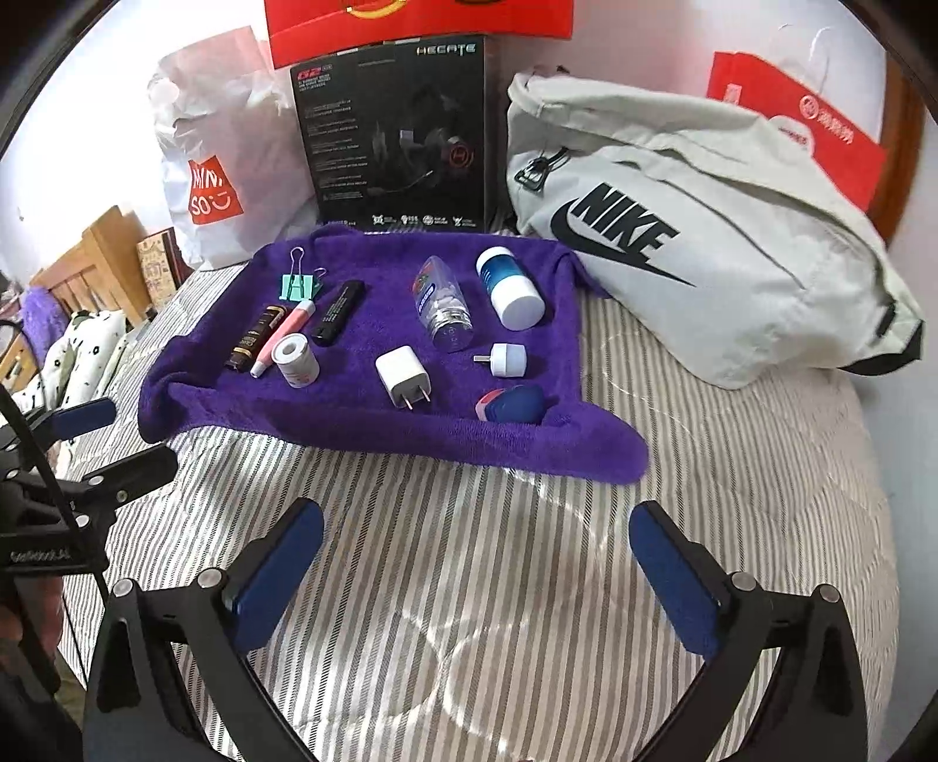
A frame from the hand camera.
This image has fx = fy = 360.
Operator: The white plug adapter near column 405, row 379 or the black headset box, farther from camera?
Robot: The black headset box.
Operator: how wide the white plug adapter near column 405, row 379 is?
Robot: It measures about 1 in.
